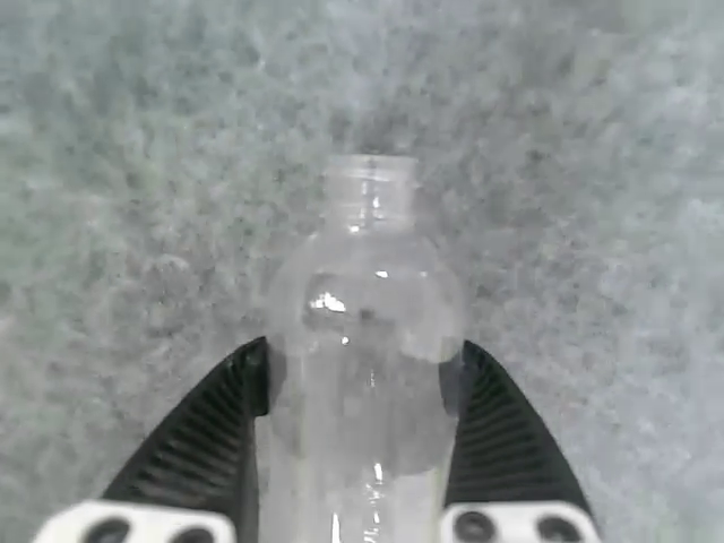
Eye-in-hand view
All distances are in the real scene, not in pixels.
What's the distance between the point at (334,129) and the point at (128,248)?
about 5.8 cm

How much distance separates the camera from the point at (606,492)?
about 18.1 cm

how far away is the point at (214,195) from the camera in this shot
about 12.6 cm

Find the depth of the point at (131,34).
about 11.5 cm

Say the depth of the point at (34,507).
about 13.2 cm

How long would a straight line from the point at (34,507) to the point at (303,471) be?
about 7.0 cm

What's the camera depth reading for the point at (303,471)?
about 13.8 cm

